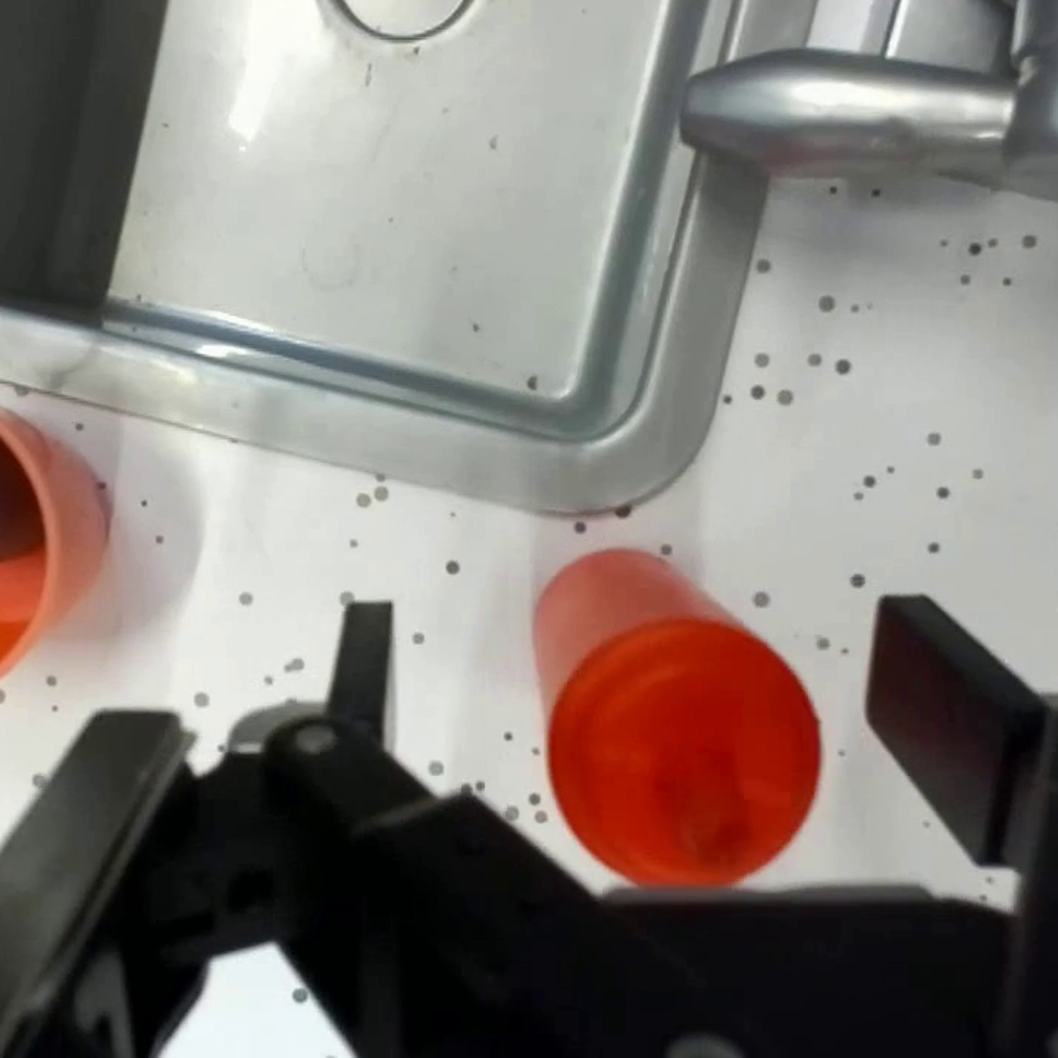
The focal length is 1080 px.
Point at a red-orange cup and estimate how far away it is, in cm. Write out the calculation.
Position in the image: (679, 714)
Edges: (549, 731), (808, 701)
Span in pixels = √((808 − 549)² + (731 − 701)²) = 261 px
Actual span ≈ 3.1 cm
Distance = focal length × actual span ÷ span in pixels = 1080 × 3.1 ÷ 261 = 12.8 cm
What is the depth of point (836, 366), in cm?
21.4
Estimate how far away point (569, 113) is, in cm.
27.3
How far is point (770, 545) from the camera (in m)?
0.217
